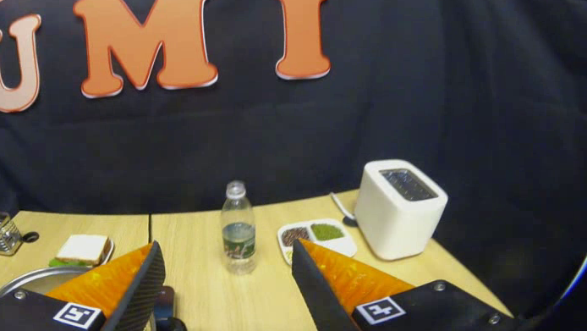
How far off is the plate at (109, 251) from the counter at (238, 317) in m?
0.302
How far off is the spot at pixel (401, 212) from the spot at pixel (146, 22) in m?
0.666
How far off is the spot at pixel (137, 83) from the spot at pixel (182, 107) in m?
0.127
